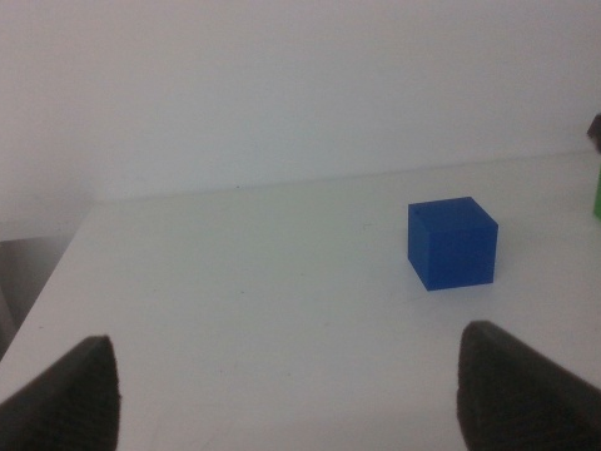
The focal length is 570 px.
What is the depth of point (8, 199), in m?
0.654
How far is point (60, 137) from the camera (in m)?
0.621
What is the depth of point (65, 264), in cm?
54.3
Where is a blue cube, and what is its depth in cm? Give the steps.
Position in the image: (451, 226)
Endpoints: (448, 199), (458, 286)
Span in pixels = √((458 − 448)² + (286 − 199)²) = 88 px
True span ≈ 7.1 cm
Distance = focal length × true span ÷ span in pixels = 570 × 7.1 ÷ 88 = 46.0 cm
